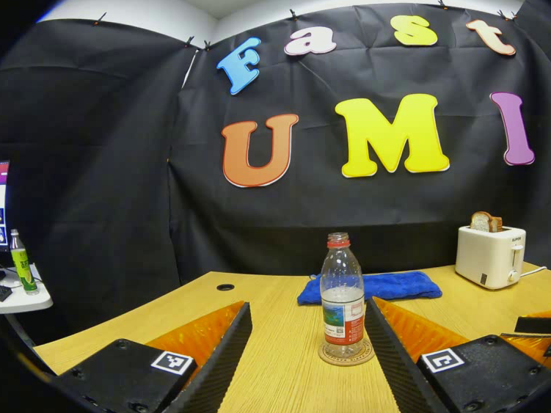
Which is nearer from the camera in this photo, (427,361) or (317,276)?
(427,361)

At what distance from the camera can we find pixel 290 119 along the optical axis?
0.732 metres

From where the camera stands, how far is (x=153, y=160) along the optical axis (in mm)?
780

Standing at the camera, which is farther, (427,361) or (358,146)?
(358,146)

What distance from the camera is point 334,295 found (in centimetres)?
26.2

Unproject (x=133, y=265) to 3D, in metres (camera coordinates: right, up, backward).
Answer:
(-0.496, -0.222, -0.679)

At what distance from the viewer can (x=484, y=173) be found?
50.4cm

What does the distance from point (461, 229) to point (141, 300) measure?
1.044 meters

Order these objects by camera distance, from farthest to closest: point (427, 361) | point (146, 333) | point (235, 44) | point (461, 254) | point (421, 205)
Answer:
point (235, 44)
point (421, 205)
point (461, 254)
point (146, 333)
point (427, 361)

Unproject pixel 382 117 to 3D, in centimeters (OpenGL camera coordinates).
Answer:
(31.9, 31.6, -61.6)

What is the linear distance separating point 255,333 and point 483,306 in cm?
44.9

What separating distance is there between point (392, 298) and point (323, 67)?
860 millimetres

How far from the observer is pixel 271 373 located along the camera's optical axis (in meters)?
0.242

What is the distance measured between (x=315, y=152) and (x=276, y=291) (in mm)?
468

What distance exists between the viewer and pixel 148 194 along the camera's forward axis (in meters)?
0.750

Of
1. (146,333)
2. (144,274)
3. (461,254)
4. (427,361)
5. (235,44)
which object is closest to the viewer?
(427,361)

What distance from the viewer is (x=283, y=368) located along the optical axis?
25.2 cm

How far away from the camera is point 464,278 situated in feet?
1.436

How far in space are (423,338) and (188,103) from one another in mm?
1109

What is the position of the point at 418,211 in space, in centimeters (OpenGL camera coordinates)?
(40.2, -1.6, -57.4)

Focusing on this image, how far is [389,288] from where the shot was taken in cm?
45.5

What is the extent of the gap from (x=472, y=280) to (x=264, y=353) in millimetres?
510

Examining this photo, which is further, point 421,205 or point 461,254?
point 421,205
